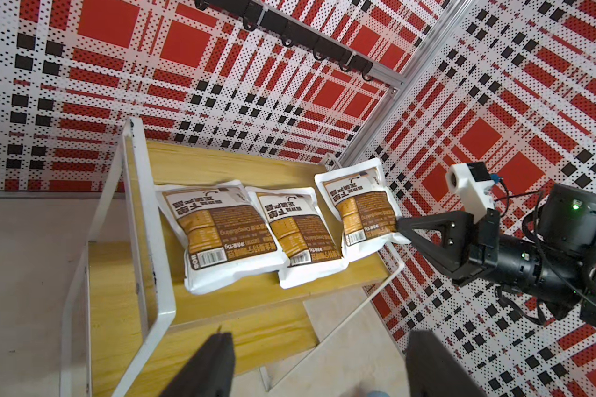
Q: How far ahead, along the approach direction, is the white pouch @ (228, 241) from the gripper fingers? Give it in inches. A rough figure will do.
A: 6 inches
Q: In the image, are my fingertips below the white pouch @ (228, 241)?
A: yes
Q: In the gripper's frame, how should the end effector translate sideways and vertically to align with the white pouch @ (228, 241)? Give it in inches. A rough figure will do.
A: left: 3 inches / down: 3 inches
